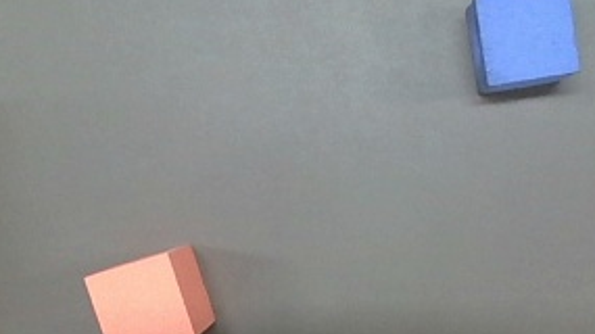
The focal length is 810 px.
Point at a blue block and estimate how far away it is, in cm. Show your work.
Position in the image: (522, 36)
Opposite edges: (472, 44), (573, 28)
Size in the image = √((573 − 472)² + (44 − 28)²) = 102 px
Physical size ≈ 6.3 cm
Distance = focal length × physical size / size in the image = 810 × 6.3 / 102 = 50.0 cm
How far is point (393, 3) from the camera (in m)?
0.56
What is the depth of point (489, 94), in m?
0.56
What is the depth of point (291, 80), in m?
0.57
